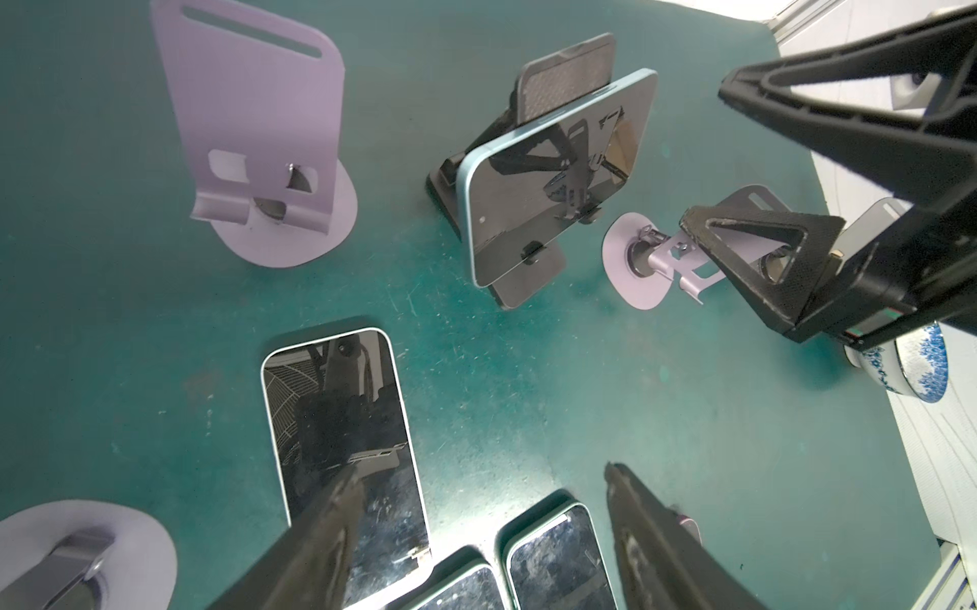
(1) To get the phone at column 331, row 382 closer to the gripper, should someone slide it left or right in the camera image?
Solution: right
(2) If the gripper closed right now aiming at the phone, on which side of the gripper, from the camera's view, would the phone be left behind, right or left?
Solution: left
